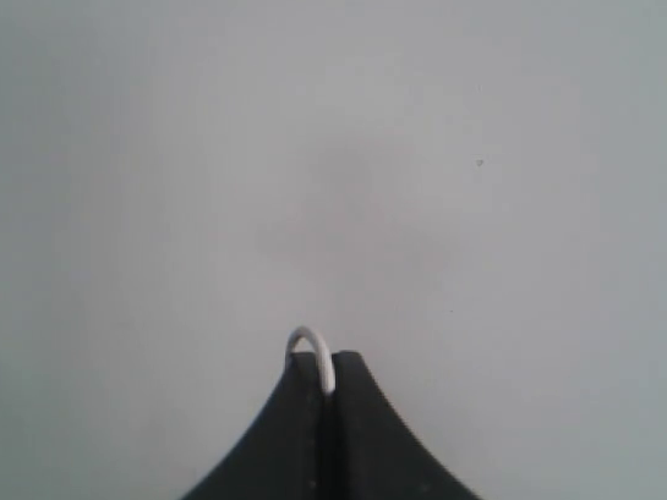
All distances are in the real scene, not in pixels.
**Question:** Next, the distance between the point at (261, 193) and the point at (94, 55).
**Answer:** Roughly 5.7 inches

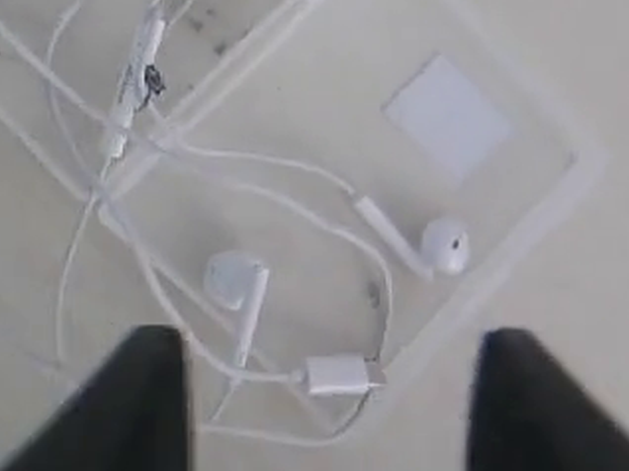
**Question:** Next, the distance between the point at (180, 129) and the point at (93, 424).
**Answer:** Roughly 6.9 inches

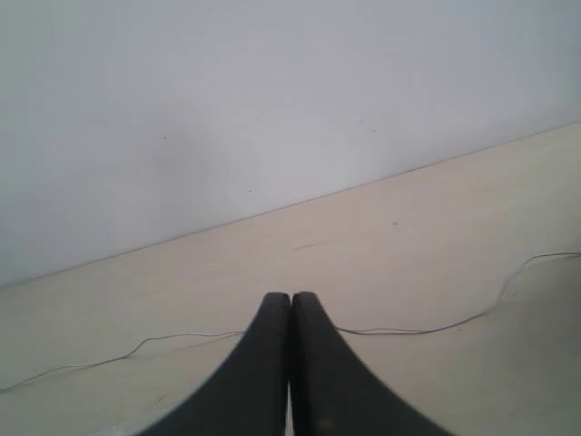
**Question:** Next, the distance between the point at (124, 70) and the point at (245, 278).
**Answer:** Roughly 13.2 inches

